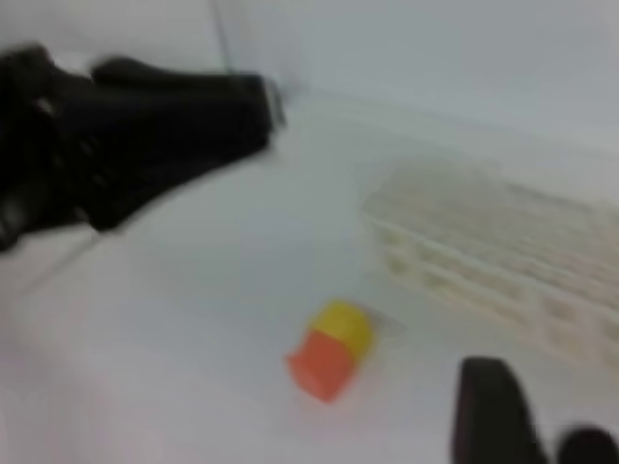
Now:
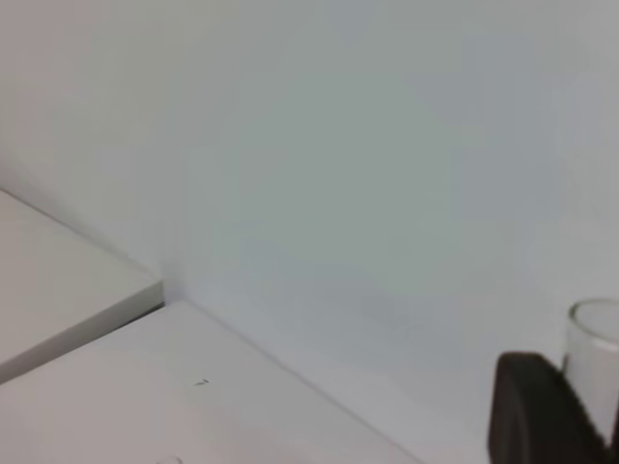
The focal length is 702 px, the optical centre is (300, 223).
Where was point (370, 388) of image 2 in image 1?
[475, 94]
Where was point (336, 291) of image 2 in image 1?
[429, 18]
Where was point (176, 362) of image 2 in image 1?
[314, 128]
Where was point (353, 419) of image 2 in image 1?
[467, 128]
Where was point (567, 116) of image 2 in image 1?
out of view
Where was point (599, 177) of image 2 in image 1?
out of view
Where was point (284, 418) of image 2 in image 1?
[409, 141]
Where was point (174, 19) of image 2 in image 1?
out of view
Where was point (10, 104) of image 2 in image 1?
out of view
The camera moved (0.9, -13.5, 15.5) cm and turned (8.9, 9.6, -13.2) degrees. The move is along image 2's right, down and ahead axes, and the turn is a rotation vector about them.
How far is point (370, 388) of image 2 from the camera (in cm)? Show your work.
Match in image 1: (475, 94)
Lens distortion: small
With the camera's turn undone = (475, 94) rotated by (-8.9, -9.6, 13.2) degrees = (365, 234)
Shift in y = 234 - 388 = -154 px
Pixels from centre = 234 - 223 = 11 px
Depth = (focal length * move down - pixels from centre * move ahead) / shift = (702 * (-13.5) - 11 * 15.5) / (-154) = (-9477 - 170.5) / (-154) = -9647.5 / (-154) = 62.6 cm
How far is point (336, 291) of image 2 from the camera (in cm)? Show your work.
Match in image 1: (429, 18)
Lens distortion: small
With the camera's turn undone = (429, 18) rotated by (-8.9, -9.6, 13.2) degrees = (338, 154)
Shift in y = 154 - 291 = -137 px
Pixels from centre = 154 - 223 = -69 px
Depth = (focal length * move down - pixels from centre * move ahead) / shift = (702 * (-13.5) - (-69) * 15.5) / (-137) = (-9477 - (-1069.5)) / (-137) = -8407.5 / (-137) = 61.4 cm
